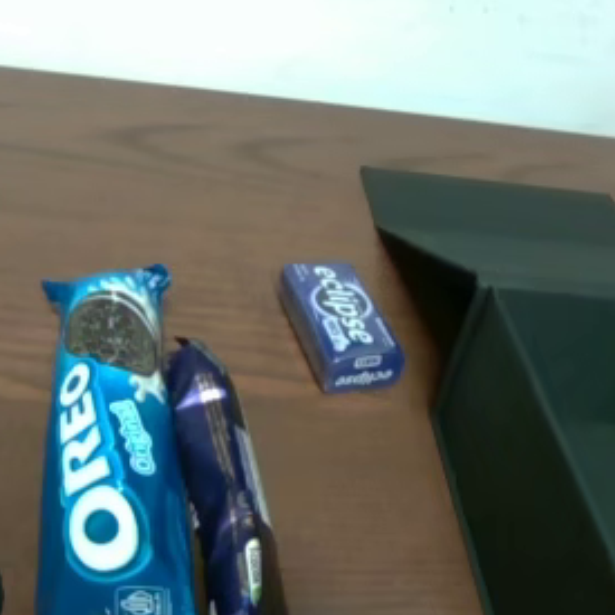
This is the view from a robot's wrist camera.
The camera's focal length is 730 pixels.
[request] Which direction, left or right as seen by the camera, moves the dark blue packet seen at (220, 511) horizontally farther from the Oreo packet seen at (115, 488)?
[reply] right
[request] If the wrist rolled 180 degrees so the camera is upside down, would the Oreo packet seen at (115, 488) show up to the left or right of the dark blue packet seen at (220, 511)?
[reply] right
